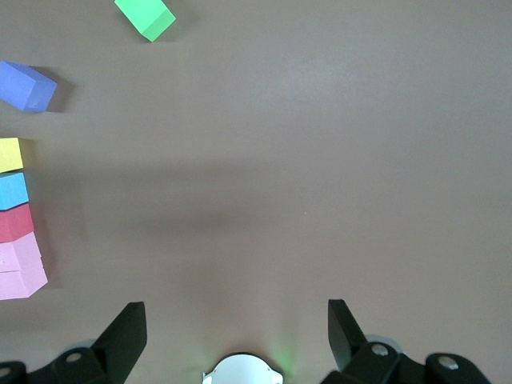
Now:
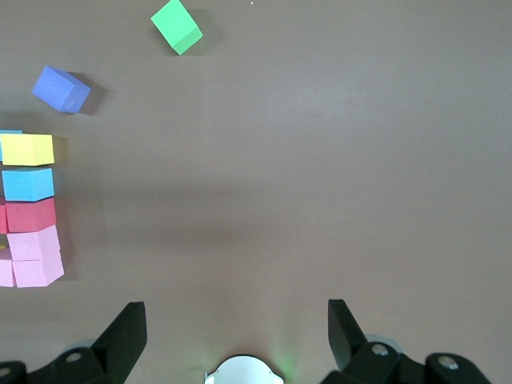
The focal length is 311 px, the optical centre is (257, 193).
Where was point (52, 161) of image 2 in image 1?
[20, 165]
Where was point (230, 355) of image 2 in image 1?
[227, 354]
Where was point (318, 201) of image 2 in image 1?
[310, 193]
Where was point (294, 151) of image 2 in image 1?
[282, 141]
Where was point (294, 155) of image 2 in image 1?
[283, 146]
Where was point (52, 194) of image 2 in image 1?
[26, 200]
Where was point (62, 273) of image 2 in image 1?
[46, 281]
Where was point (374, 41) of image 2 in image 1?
[363, 16]
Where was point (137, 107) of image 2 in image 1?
[109, 102]
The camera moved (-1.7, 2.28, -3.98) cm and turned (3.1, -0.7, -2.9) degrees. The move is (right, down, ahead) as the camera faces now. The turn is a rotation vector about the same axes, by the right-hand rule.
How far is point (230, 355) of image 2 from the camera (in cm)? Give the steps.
Same point in image 1: (227, 354)
Lens distortion: small
Corrected for the turn = (227, 354) rotated by (-3.1, 0.7, 2.9) degrees = (221, 374)
Parallax in y = 374 - 355 = 19 px
Pixels from centre = 374 - 193 = 181 px
Depth = (focal length · move down - pixels from centre · move ahead) / parallax = (311 · 2.28 - 181 · (-3.98)) / 19 = (709.08 - (-720.38)) / 19 = 1429.46 / 19 = 75.2 cm
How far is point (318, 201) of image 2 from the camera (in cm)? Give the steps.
Same point in image 1: (310, 193)
Lens distortion: small
Corrected for the turn = (310, 193) rotated by (-3.1, 0.7, 2.9) degrees = (314, 213)
Parallax in y = 213 - 201 = 12 px
Pixels from centre = 213 - 193 = 20 px
Depth = (focal length · move down - pixels from centre · move ahead) / parallax = (311 · 2.28 - 20 · (-3.98)) / 12 = (709.08 - (-79.6)) / 12 = 788.68 / 12 = 65.7 cm
